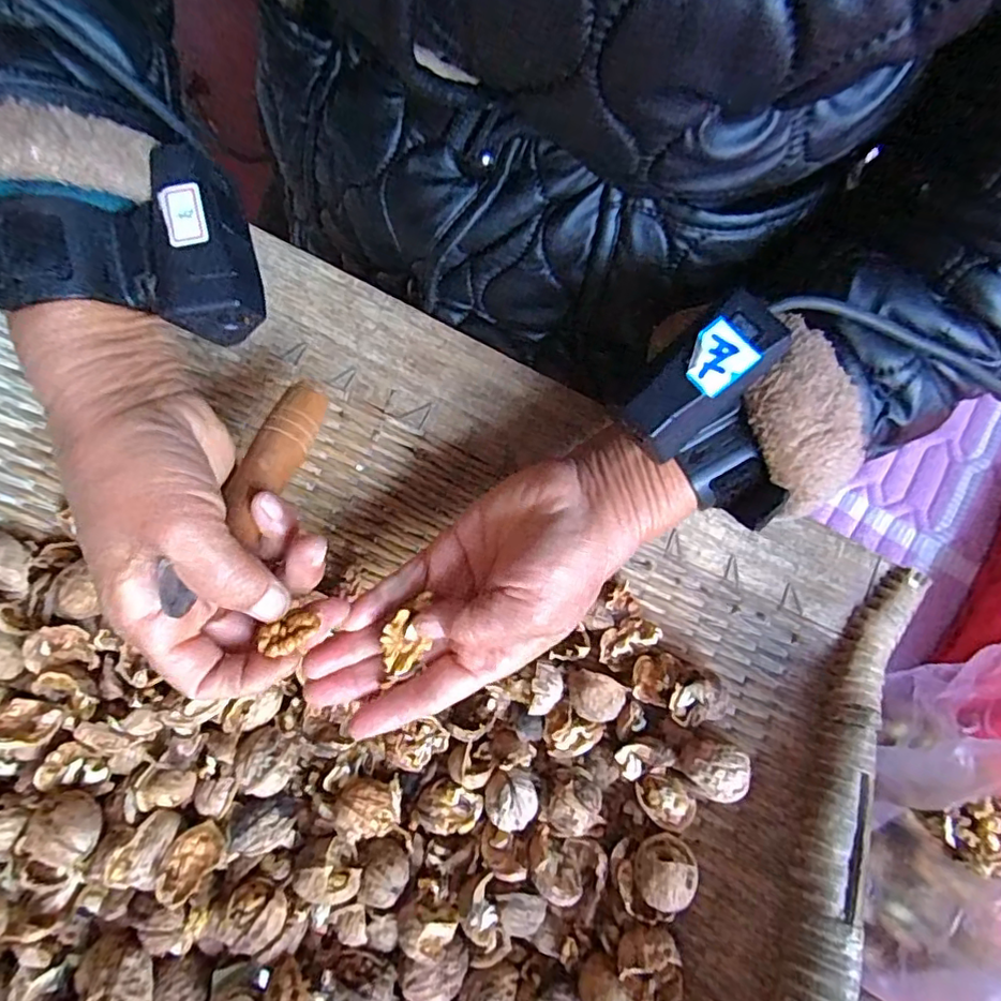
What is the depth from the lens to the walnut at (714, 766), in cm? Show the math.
Opposite edges: (676, 768), (751, 768)
Physical size across the view ≈ 4.0 cm
Size in pixels = 751 - 676 = 75 px
Focal length ≈ 610 px
Depth = focal length * physical size / size in pixels = 610 * 4.0 / 75 = 32.5 cm
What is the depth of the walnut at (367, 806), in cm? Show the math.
Opposite edges: (333, 811), (401, 811)
Physical size across the view ≈ 3.6 cm
Size in pixels = 401 - 333 = 68 px
Depth = focal length * physical size / size in pixels = 610 * 3.6 / 68 = 32.3 cm
